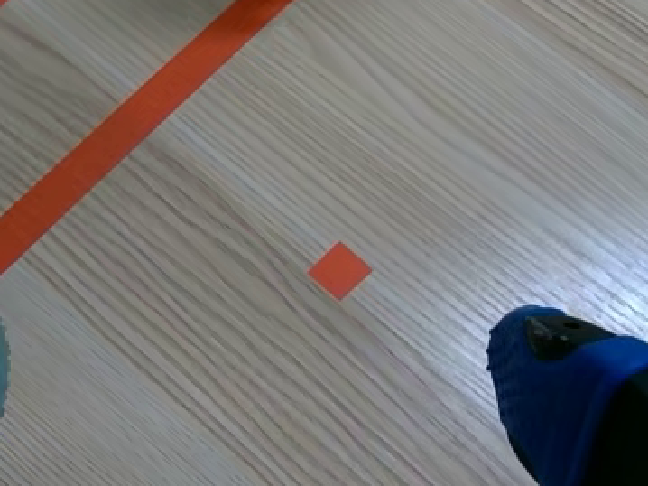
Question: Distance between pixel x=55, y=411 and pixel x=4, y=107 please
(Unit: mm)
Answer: 142

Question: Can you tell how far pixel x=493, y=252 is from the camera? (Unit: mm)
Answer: 308

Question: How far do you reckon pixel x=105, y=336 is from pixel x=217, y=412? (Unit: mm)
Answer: 56

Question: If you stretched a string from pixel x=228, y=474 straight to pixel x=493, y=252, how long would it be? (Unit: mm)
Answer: 146

